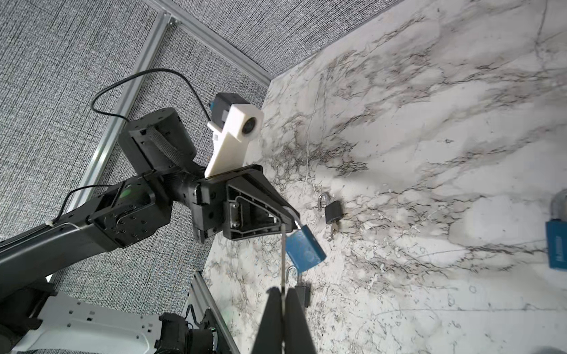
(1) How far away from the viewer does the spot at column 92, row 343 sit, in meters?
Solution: 0.383
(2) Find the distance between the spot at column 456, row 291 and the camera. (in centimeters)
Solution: 22.1
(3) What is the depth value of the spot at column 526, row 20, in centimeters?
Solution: 24.7
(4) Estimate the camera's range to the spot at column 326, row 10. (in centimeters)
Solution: 55.3
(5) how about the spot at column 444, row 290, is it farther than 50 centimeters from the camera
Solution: no
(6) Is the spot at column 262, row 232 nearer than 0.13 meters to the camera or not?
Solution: no
